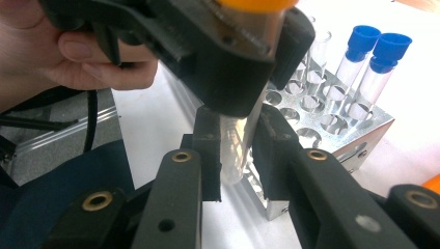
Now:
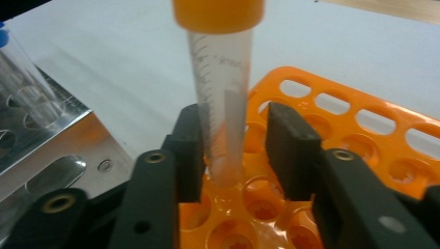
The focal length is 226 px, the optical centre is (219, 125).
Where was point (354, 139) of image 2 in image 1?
out of view
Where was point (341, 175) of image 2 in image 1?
on the gripper
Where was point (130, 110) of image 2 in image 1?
hidden
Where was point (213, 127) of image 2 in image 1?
moved
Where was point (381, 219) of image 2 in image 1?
on the gripper
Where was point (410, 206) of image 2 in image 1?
on the gripper
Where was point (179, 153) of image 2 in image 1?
on the gripper
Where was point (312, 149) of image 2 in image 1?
on the gripper
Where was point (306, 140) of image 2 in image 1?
on the gripper
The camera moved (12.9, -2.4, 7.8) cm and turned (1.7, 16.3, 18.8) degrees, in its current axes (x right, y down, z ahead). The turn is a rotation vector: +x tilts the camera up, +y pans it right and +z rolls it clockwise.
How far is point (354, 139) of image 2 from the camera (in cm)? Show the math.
Same point in image 1: out of view, so can't triangulate
Depth ≈ 10.8 cm
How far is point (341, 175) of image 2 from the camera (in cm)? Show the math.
Same point in image 1: it moves with the camera, so can't triangulate
Depth ≈ 6.1 cm
